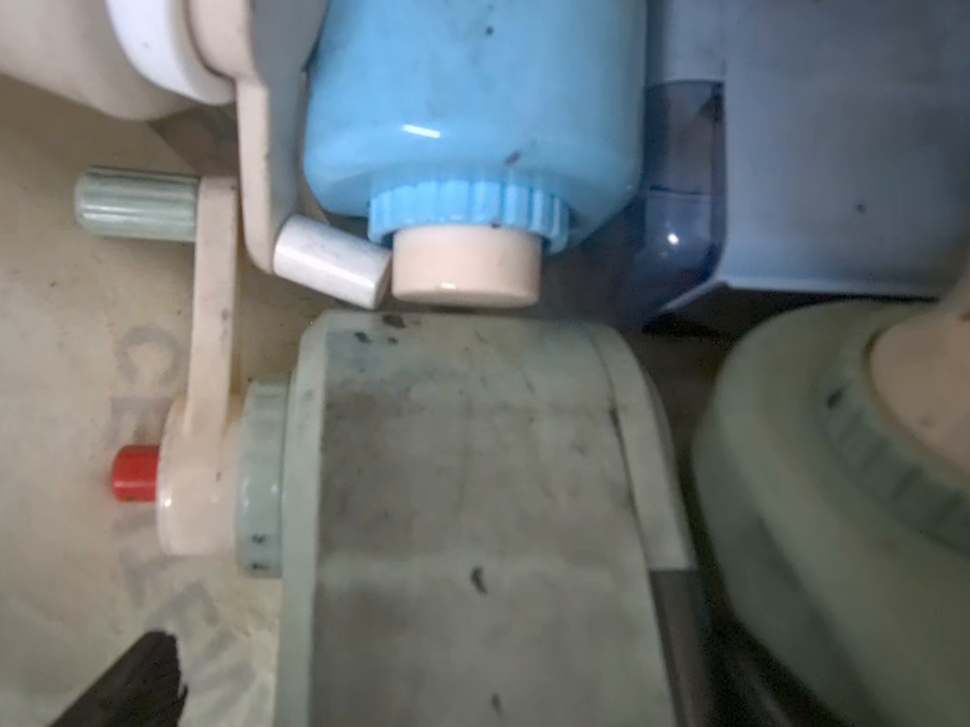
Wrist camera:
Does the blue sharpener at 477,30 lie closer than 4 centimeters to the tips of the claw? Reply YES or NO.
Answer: NO
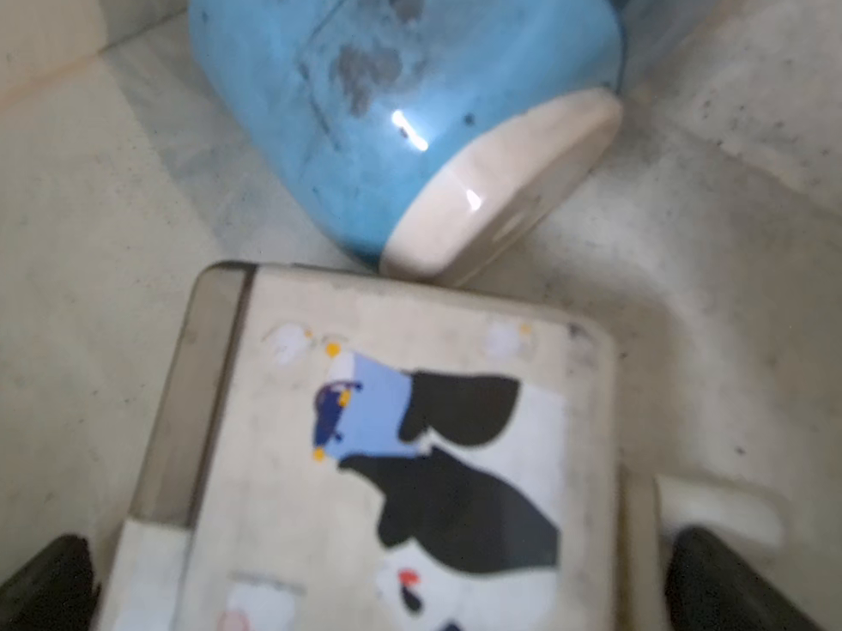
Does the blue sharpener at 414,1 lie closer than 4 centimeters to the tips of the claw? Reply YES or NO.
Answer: NO
